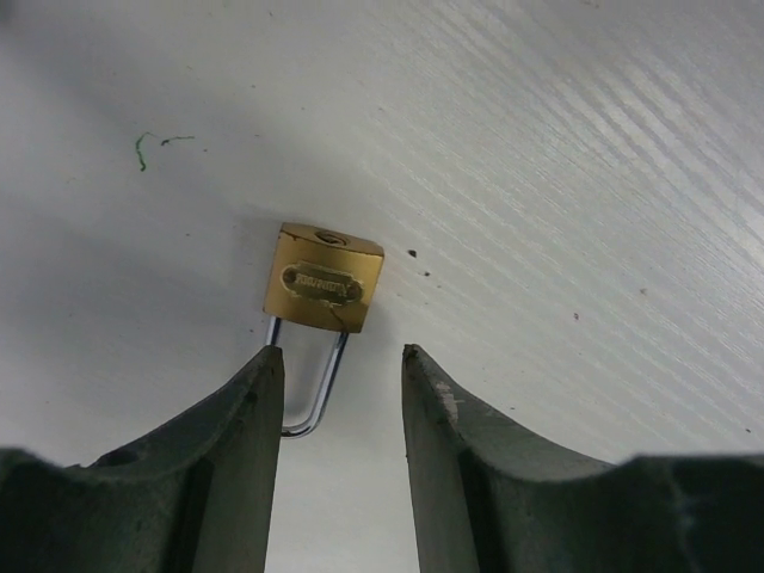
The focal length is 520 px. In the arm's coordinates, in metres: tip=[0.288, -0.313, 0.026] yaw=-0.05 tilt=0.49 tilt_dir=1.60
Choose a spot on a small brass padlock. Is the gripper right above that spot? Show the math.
Small brass padlock: pixel (324, 281)
Going straight down, the gripper lands at: (343, 330)
Gap right in the image ≈ -0.005 m
Gap up in the image ≈ 0.021 m
Image right, in the arm's axes = (cos(yaw), sin(yaw)) = (cos(-0.05), sin(-0.05)) = (0.999, -0.050)
Image up, in the arm's axes = (-sin(yaw), cos(yaw)) = (0.050, 0.999)
Move = gap right × image right + gap up × image up = -0.005 × (0.999, -0.050) + 0.021 × (0.050, 0.999) = (-0.004, 0.021) m
Target = tip + move = (0.288, -0.313) + (-0.004, 0.021) = (0.284, -0.292) m
Length of the move = √((-0.004)² + 0.021²) = 0.021 m
Lined up (within 0.02 m)? 0.021 ≥ 0.02, so no
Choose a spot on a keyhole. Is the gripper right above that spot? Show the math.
Keyhole: pixel (326, 236)
Going straight down, the gripper lands at: (343, 330)
Gap right in the image ≈ -0.005 m
Gap up in the image ≈ 0.032 m
Image right, in the arm's axes = (cos(yaw), sin(yaw)) = (cos(-0.05), sin(-0.05)) = (0.999, -0.050)
Image up, in the arm's axes = (-sin(yaw), cos(yaw)) = (0.050, 0.999)
Move = gap right × image right + gap up × image up = -0.005 × (0.999, -0.050) + 0.032 × (0.050, 0.999) = (-0.003, 0.032) m
Target = tip + move = (0.288, -0.313) + (-0.003, 0.032) = (0.285, -0.281) m
Length of the move = √((-0.003)² + 0.032²) = 0.032 m
Lined up (within 0.02 m)? 0.032 ≥ 0.02, so no
